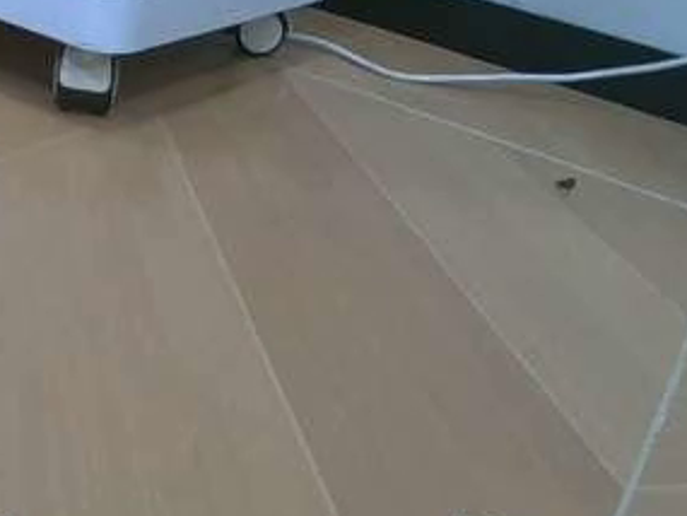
| range to the spot at pixel (49, 406) (millimetres) | 382 |
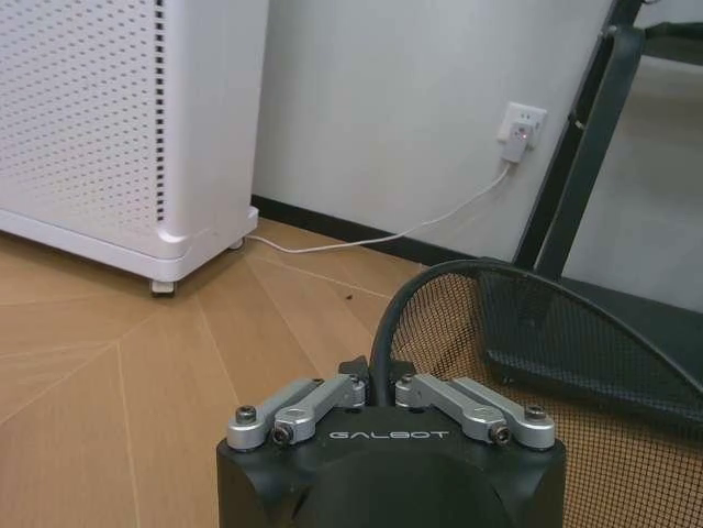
| range to the wall outlet at (520, 124) (millimetres) | 947 |
